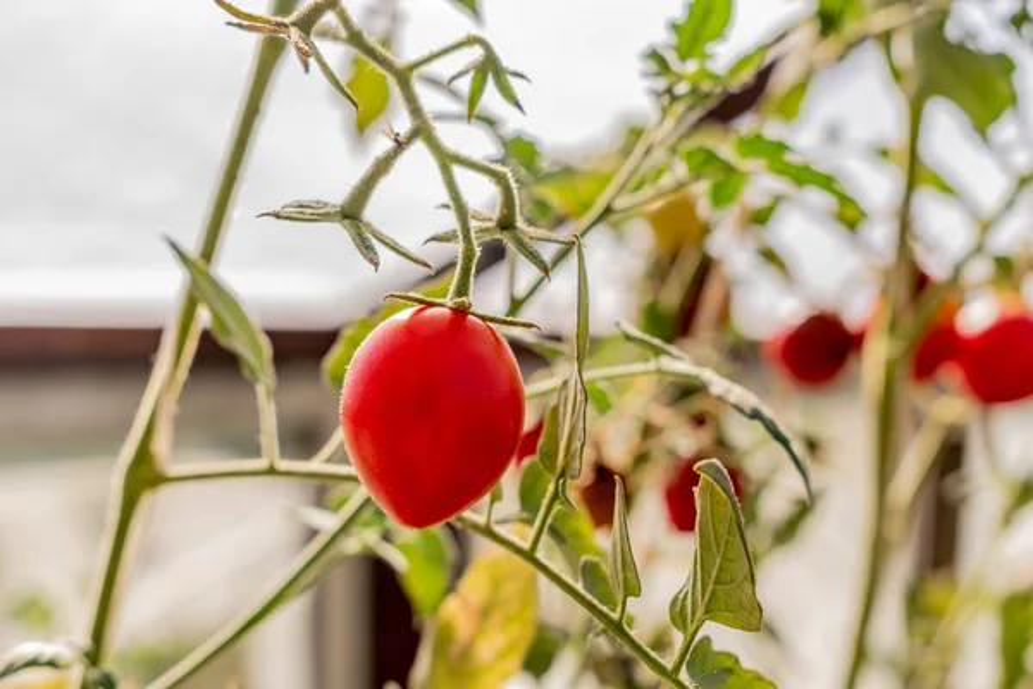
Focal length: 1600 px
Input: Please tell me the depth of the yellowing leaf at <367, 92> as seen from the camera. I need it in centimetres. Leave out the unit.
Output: 40.7
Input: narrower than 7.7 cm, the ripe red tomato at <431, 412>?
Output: yes
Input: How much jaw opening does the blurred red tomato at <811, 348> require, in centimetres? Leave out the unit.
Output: 3.6
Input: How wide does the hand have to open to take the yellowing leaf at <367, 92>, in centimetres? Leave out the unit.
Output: 1.0
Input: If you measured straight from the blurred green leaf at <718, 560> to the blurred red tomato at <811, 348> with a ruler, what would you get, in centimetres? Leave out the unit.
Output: 38.6
